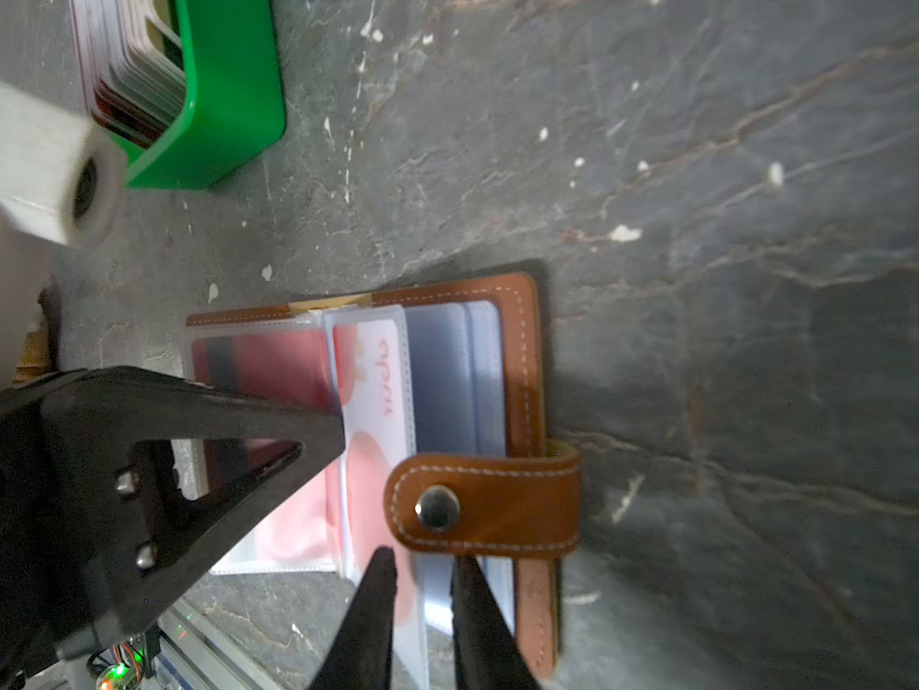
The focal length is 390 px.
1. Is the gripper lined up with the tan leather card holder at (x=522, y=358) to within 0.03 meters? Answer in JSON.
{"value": false}
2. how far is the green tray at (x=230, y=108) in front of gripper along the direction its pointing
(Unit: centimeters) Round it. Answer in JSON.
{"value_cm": 9}
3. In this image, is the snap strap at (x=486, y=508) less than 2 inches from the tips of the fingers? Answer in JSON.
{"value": true}
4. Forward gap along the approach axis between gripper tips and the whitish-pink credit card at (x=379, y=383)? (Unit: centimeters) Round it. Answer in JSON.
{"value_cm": 4}
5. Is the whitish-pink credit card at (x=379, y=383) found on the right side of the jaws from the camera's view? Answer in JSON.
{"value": false}
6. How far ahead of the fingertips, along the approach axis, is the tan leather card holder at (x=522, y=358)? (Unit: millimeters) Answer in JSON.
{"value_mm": 26}
